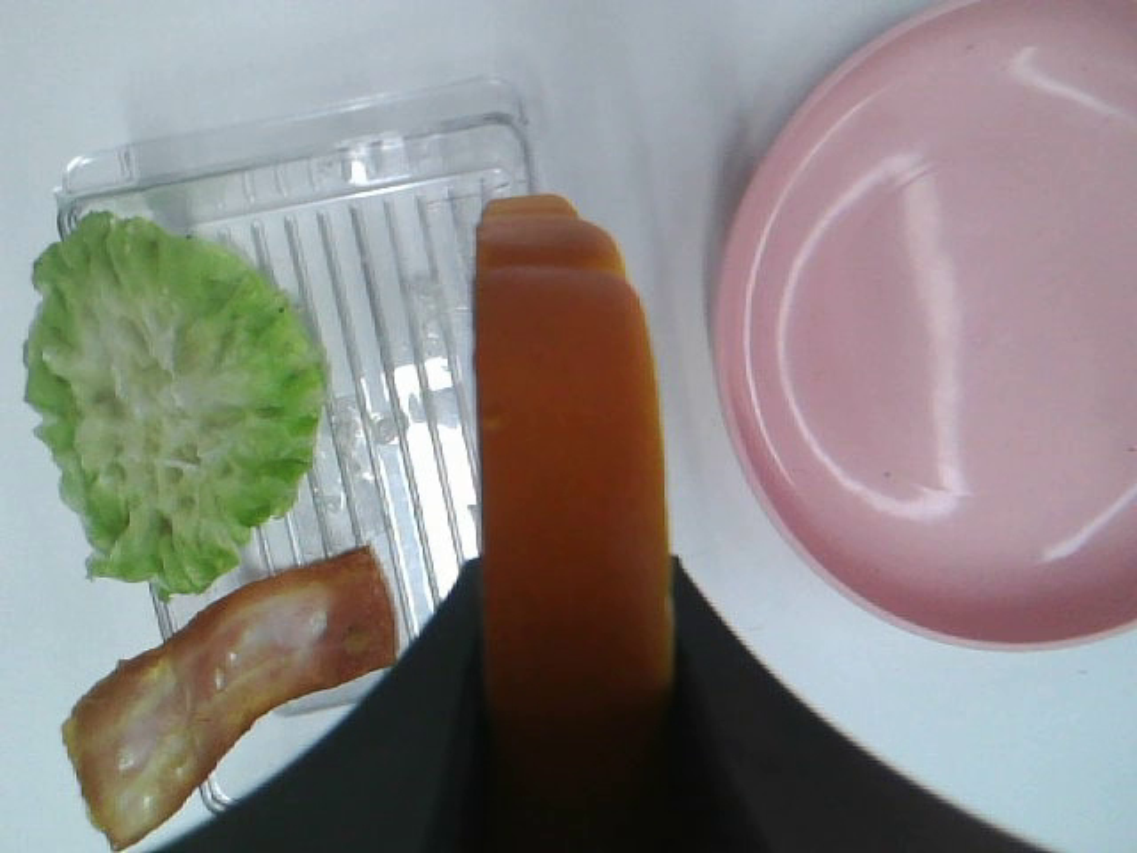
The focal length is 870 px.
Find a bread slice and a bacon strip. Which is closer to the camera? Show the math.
Bread slice: pixel (567, 427), depth: about 8.0 cm
Bacon strip: pixel (221, 685), depth: about 27.9 cm
Comparison: 8.0 < 27.9
Closer to the camera: bread slice
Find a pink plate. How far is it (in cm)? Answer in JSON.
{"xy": [924, 356], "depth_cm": 30.5}
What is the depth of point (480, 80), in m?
0.29
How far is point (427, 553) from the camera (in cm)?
31.0
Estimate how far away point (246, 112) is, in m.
0.29
